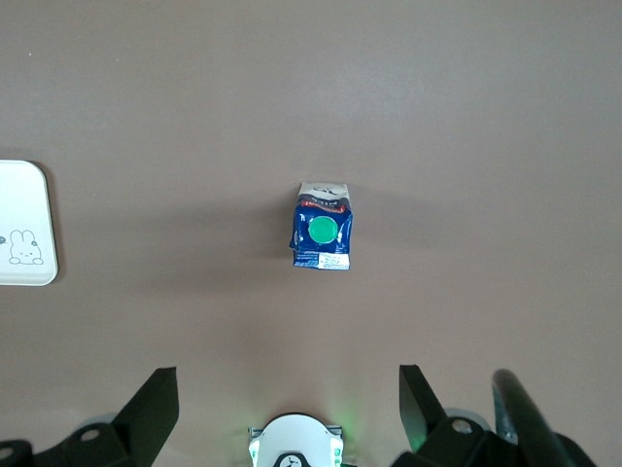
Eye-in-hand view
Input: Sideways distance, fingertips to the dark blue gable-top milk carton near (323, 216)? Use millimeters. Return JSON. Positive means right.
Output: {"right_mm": 26}
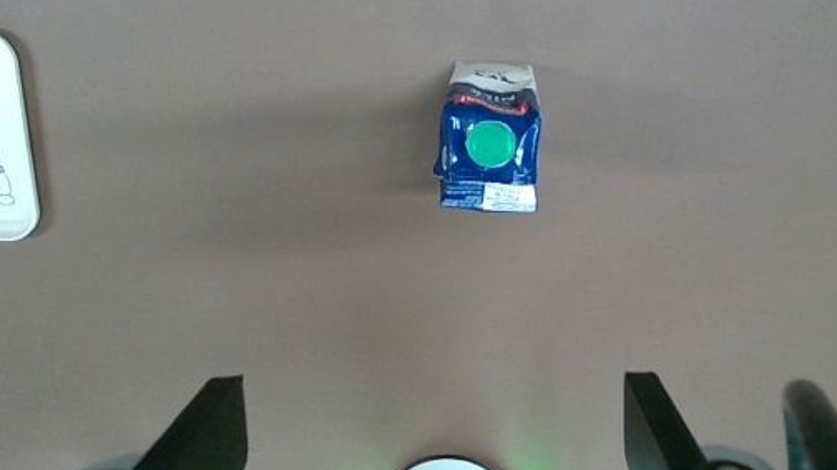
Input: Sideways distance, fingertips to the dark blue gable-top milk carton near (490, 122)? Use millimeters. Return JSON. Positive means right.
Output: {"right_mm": 23}
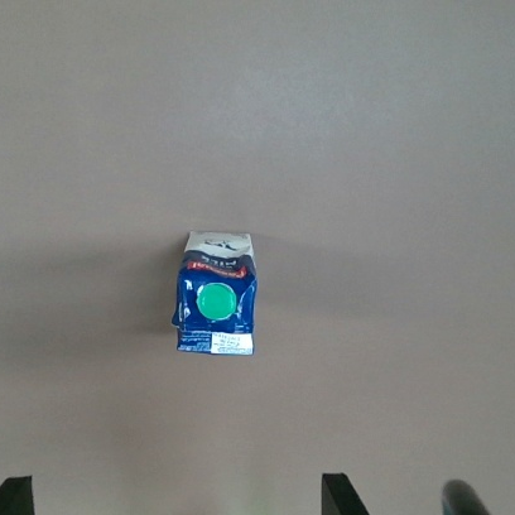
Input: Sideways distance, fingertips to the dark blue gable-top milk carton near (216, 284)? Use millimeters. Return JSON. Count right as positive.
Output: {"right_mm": 19}
